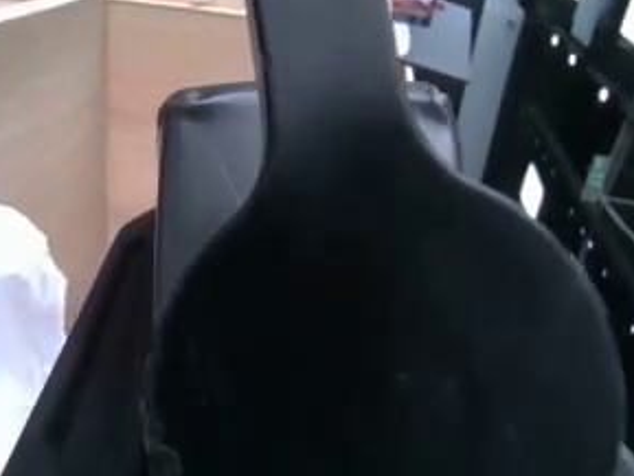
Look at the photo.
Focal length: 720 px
the spot at [38, 66] or the spot at [66, 213] in front ... The spot at [38, 66]
closest between the spot at [137, 145] and the spot at [31, 14] ... The spot at [31, 14]
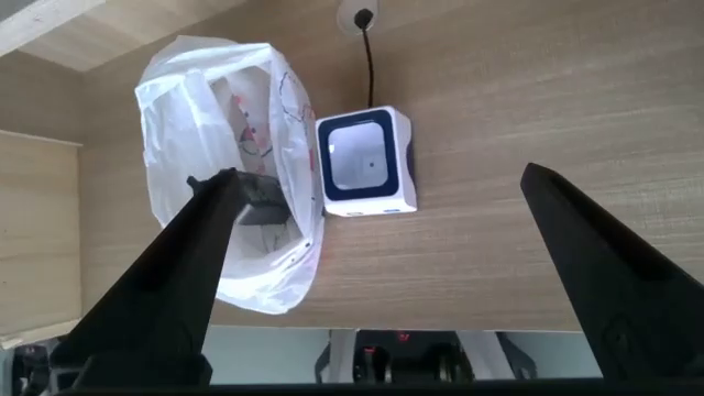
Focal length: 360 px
the spot at [168, 128] or the spot at [606, 110] in front ... The spot at [606, 110]
